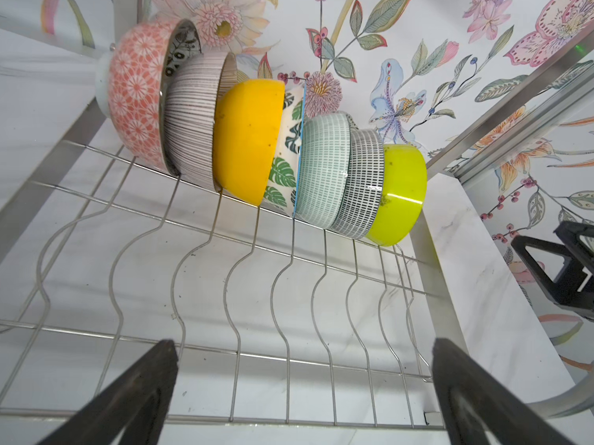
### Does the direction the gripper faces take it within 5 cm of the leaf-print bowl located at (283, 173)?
Yes.

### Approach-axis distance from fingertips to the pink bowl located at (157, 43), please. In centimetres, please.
The pink bowl located at (157, 43): 13.9 cm.

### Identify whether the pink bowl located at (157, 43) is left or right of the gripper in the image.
Left, I think.

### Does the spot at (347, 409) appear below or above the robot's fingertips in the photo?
In the photo, the spot at (347, 409) is below the robot's fingertips.

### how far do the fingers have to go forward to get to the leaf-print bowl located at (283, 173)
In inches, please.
5.7 in more.

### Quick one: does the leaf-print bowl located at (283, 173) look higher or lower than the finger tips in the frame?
In the frame, the leaf-print bowl located at (283, 173) appears higher than the finger tips.

